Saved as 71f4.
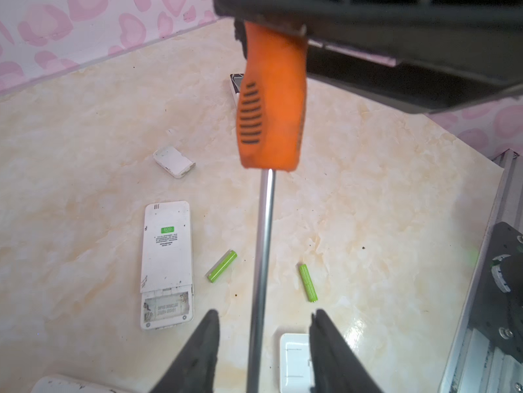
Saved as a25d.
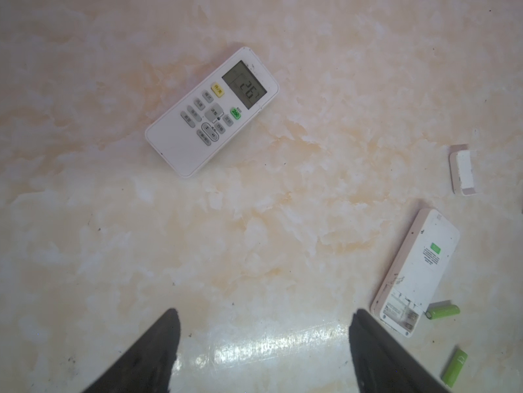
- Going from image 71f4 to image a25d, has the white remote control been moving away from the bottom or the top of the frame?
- The bottom.
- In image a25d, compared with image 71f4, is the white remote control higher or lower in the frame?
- Higher.
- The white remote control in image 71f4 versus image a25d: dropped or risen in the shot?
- Dropped.
